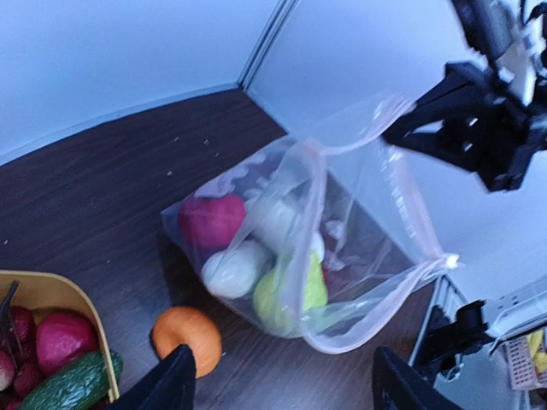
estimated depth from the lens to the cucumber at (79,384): 0.167 m
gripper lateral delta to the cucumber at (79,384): 0.167 m to the left
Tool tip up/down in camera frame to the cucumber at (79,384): down
